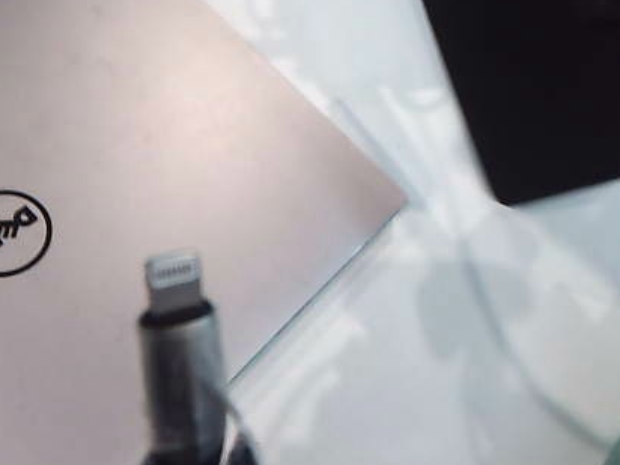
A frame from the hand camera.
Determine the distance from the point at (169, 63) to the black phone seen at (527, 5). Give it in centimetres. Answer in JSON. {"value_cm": 17.3}
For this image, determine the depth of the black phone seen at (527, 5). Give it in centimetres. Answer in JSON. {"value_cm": 30.3}
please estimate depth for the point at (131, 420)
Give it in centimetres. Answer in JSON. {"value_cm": 27.5}
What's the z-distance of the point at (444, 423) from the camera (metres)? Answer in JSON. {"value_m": 0.335}
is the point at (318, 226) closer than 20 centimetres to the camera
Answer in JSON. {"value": false}
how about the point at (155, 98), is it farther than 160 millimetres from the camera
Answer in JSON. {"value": true}
